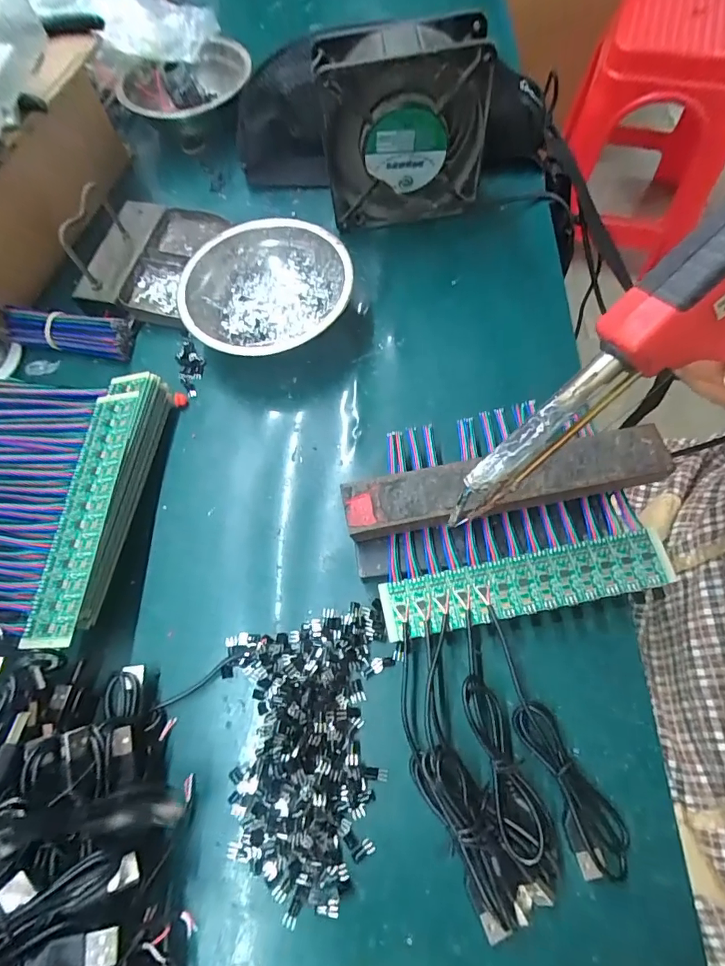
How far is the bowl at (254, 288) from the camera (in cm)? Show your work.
Edges: (177, 289), (352, 289)
Actual size ≈ 13.4 cm
Size in the image = 352 - 177 = 175 px
Focal length ≈ 470 px
Distance from the camera = focal length × actual size / size in the image = 470 × 13.4 / 175 = 36.0 cm
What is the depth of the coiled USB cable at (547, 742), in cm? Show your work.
Edges: (488, 605), (620, 882)
Actual size ≈ 16.2 cm
Size in the image = √((620 - 488)² + (882 - 605)²) = 307 px
Distance from the camera = focal length × actual size / size in the image = 470 × 16.2 / 307 = 24.8 cm
